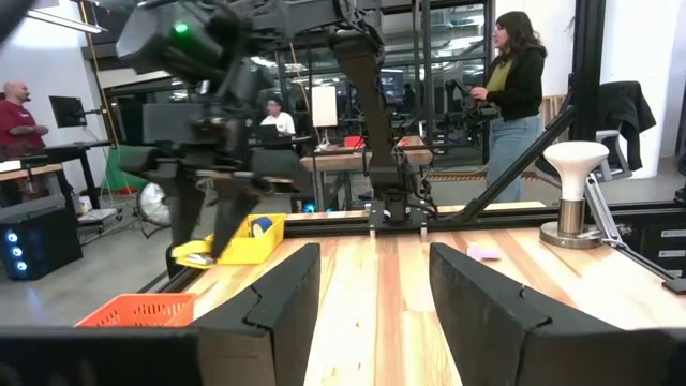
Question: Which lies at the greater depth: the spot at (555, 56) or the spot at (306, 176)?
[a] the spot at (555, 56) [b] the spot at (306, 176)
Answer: [a]

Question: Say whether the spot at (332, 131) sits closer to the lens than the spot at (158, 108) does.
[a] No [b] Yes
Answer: [a]

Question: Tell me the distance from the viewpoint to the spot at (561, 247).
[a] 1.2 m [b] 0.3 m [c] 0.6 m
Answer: [c]

